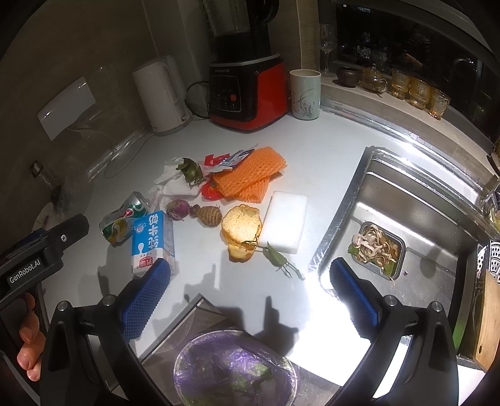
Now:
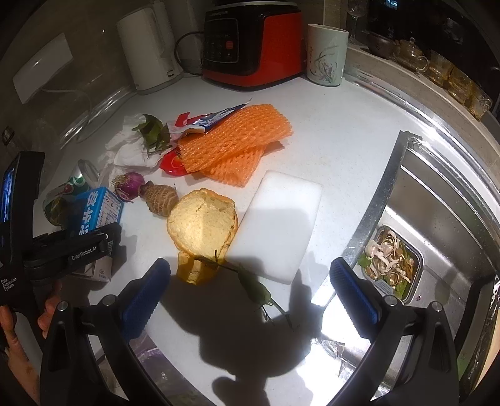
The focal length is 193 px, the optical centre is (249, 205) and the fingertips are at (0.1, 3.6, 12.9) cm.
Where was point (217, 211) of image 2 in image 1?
[249, 217]
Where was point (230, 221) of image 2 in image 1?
[257, 222]
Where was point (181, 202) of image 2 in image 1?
[228, 214]
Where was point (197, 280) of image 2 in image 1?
[243, 258]
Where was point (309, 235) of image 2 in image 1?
[303, 226]
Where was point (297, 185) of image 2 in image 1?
[293, 198]
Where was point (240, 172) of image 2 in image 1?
[258, 193]
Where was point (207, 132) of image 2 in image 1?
[233, 170]
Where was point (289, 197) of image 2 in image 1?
[288, 205]
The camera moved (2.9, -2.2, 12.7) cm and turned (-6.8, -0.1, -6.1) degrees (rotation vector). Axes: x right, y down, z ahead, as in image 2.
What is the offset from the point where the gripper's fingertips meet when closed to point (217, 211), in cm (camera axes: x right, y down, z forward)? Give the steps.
In image 1: (249, 217)
Lens distortion: small
With the camera's turn undone = (249, 217) rotated by (6.8, 0.1, 6.1) degrees = (249, 194)
Parallax in x = 249 - 217 = 32 px
Pixels from centre = 249 - 249 = 0 px
Depth = (focal length * move right - pixels from centre * move ahead) / parallax = (193 * 2.9 - 0 * 12.7) / 32 = (559.7 - 0) / 32 = 559.7 / 32 = 17.5 cm
Right of the camera = (x - centre x) * depth / focal length = (217 - 249) * 17.5 / 193 = -2.9 cm
Down from the camera = (y - centre y) * depth / focal length = (211 - 205) * 17.5 / 193 = 0.5 cm
From the fingertips = (right, down, depth) - fingertips = (-2.9, 0.5, 17.5) - (0.1, 3.6, 12.9) = (-3.0, -3.1, 4.6) cm
Would closing now pinch that exact spot? no
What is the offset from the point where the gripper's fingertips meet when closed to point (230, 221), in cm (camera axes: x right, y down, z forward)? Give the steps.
In image 1: (257, 222)
Lens distortion: small
With the camera's turn undone = (257, 222) rotated by (6.8, 0.1, 6.1) degrees = (257, 200)
Parallax in x = 257 - 230 = 27 px
Pixels from centre = 257 - 249 = 8 px
Depth = (focal length * move right - pixels from centre * move ahead) / parallax = (193 * 2.9 - 8 * 12.7) / 27 = (559.7 - 101.6) / 27 = 458.1 / 27 = 17.0 cm
Right of the camera = (x - centre x) * depth / focal length = (230 - 249) * 17.0 / 193 = -1.7 cm
Down from the camera = (y - centre y) * depth / focal length = (221 - 205) * 17.0 / 193 = 1.4 cm
From the fingertips = (right, down, depth) - fingertips = (-1.7, 1.4, 17.0) - (0.1, 3.6, 12.9) = (-1.8, -2.2, 4.1) cm
Would closing now pinch that exact spot? no
